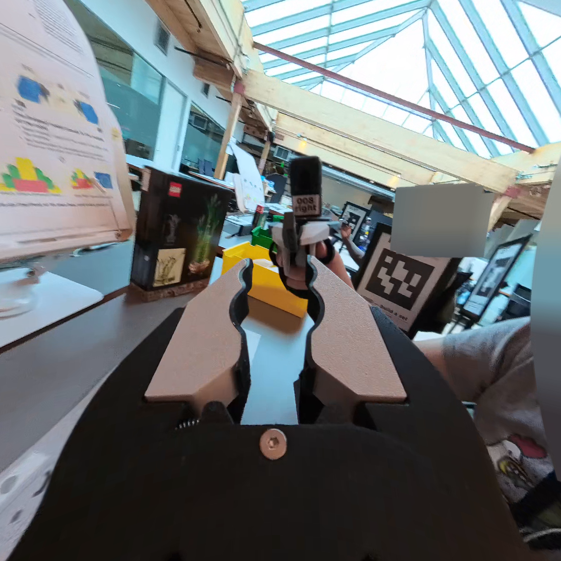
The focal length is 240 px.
1. The printed sheet located at [54, 136] is how far from the camera?
317 mm
2. Checking: how far is the surface at [322, 385] from my camera right now?
70 mm
3. what depth is the surface at [413, 20] at
4975 mm
4. Distance of the surface at [164, 218] from the lens?
443 mm
5. For this image, determine the depth of the surface at [8, 10].
269 mm
